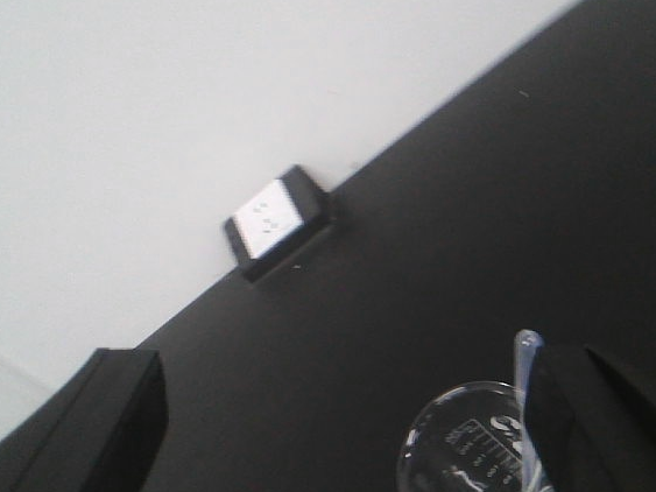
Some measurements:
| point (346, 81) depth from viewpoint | 29.0 in |
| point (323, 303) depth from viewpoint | 24.5 in |
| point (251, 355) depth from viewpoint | 25.8 in |
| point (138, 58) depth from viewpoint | 27.9 in |
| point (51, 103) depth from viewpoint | 28.7 in |
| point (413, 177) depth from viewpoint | 26.5 in |
